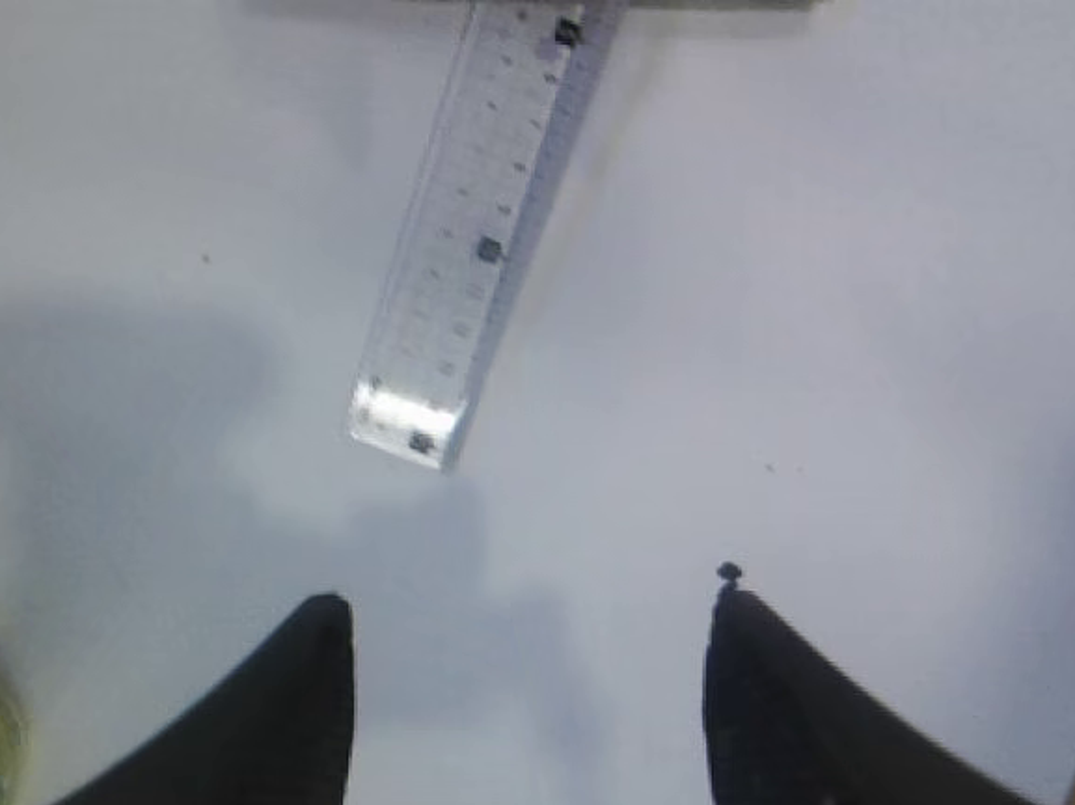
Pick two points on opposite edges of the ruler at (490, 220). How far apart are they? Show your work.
Actual size: about 3.2 cm
Endpoints: (415, 192), (537, 237)
Size in pixels = sqrt((537 - 415)^2 + (237 - 192)^2) = 130 px
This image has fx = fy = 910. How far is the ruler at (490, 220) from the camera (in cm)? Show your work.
Depth = focal length * actual size / size in pixels = 910 * 3.2 / 130 = 22.4 cm
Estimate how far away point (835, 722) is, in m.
0.086
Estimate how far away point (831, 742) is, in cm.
8.3
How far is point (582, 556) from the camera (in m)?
0.231
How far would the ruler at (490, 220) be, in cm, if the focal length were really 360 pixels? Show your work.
Depth = focal length * actual size / size in pixels = 360 * 3.2 / 130 = 8.9 cm
